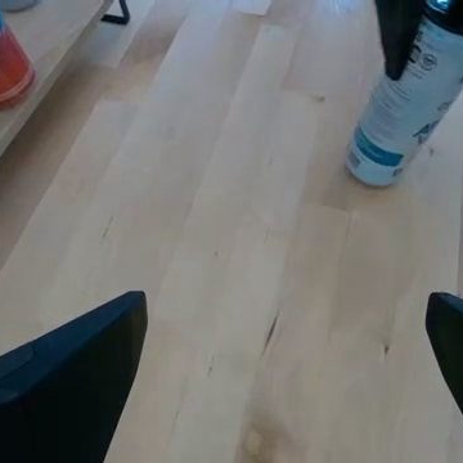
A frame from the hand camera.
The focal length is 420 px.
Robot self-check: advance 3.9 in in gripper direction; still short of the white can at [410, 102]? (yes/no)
yes
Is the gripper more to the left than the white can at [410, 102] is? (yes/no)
yes
